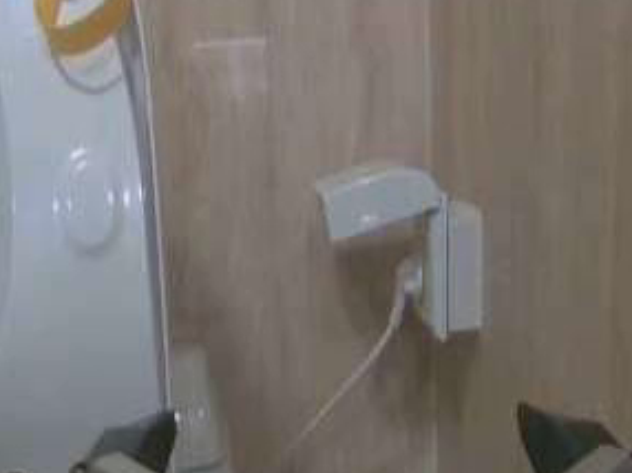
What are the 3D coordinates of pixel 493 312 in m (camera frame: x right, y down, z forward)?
(0.165, 0.053, 0.665)

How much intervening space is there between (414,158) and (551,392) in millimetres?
255

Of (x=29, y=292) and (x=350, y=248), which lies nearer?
(x=29, y=292)

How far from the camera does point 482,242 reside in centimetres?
68.5

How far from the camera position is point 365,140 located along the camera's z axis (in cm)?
74.0

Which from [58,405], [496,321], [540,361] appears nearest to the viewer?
[58,405]

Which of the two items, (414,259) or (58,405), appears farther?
(414,259)

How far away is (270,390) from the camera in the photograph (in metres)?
0.732

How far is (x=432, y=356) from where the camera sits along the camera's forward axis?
0.756 m

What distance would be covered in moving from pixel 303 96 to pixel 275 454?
277 millimetres

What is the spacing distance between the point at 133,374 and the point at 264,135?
34.6 centimetres

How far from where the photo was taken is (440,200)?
691mm

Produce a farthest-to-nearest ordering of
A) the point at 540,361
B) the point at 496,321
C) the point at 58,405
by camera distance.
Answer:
the point at 496,321
the point at 540,361
the point at 58,405

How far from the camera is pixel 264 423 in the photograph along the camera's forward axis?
731mm

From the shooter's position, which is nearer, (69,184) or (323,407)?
(69,184)

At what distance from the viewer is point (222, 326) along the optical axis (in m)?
0.729

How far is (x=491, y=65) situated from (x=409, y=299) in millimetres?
199

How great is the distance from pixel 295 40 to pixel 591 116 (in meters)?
0.331

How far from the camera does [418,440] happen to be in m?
0.747

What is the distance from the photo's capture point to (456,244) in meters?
0.693

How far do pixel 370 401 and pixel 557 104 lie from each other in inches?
12.30

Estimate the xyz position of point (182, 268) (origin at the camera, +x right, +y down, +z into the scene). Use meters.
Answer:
(-0.137, 0.024, 0.728)

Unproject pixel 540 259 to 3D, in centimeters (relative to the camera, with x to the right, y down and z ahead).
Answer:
(17.9, 1.4, 57.2)
